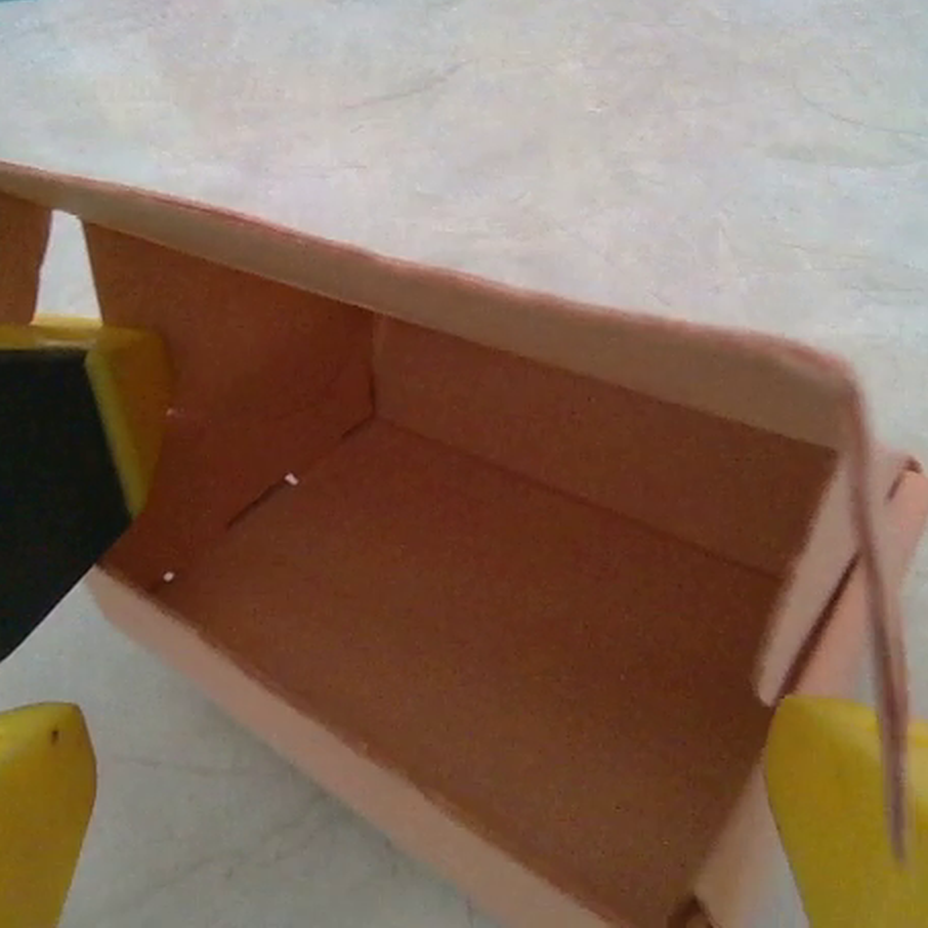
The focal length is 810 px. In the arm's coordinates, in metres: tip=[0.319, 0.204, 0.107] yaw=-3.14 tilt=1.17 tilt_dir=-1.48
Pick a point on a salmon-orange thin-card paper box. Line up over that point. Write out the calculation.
Salmon-orange thin-card paper box: pixel (509, 554)
Going straight down, the gripper lands at: (531, 903)
Error right in the picture ≈ 0.003 m
Error up in the picture ≈ 0.078 m
Picture right, in the arm's axes = (cos(yaw), sin(yaw)) = (cos(-3.14), sin(-3.14)) = (-1.000, -0.002)
Picture up, in the arm's axes = (-sin(yaw), cos(yaw)) = (0.002, -1.000)
Move = error right × picture right + error up × picture up = 0.003 × (-1.000, -0.002) + 0.078 × (0.002, -1.000) = (-0.003, -0.078) m
Target = tip + move = (0.319, 0.204) + (-0.003, -0.078) = (0.316, 0.126) m
Distance to move = √((-0.003)² + (-0.078)²) = 0.078 m
Lined up to begin with (within 0.02 m)? 0.078 ≥ 0.02, so no
